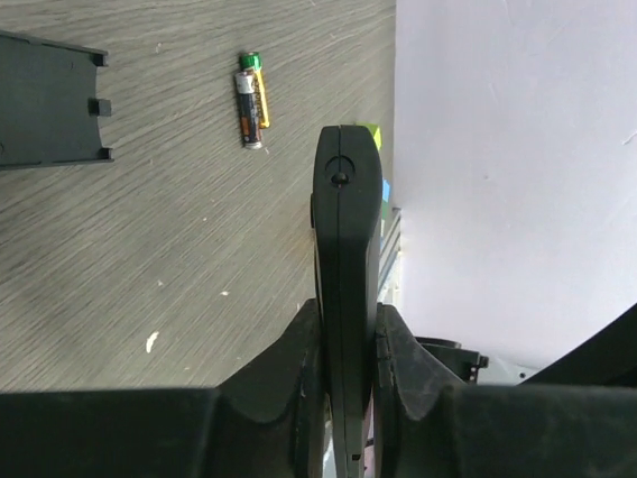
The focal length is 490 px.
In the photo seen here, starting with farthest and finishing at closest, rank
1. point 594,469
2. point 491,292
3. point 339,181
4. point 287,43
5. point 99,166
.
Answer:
point 491,292 > point 287,43 > point 99,166 > point 339,181 > point 594,469

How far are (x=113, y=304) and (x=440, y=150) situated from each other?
576 millimetres

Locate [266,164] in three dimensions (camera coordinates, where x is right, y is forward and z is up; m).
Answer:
(-0.033, 0.319, 0.048)

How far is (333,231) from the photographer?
91mm

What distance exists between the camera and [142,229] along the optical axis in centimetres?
21.7

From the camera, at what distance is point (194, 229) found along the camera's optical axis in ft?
0.83

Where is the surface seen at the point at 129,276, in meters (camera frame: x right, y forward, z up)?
(-0.080, 0.213, -0.016)

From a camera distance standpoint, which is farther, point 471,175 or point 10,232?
point 471,175

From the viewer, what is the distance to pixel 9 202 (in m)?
0.16

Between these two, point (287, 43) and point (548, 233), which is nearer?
point (287, 43)

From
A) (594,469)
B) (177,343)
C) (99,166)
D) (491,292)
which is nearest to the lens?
(594,469)

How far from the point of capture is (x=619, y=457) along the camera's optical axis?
2.9 centimetres

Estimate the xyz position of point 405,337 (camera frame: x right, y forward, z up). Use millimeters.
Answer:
(20, 107, -22)

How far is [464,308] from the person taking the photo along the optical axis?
81.8 centimetres

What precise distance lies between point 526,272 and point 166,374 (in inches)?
25.42

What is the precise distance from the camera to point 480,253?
75.7 centimetres

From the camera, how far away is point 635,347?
0.515 ft

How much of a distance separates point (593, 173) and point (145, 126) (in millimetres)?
626

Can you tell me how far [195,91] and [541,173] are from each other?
1.855 ft

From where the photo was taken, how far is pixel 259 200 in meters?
0.32

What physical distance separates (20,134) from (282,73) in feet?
0.65

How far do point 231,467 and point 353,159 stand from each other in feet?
0.22
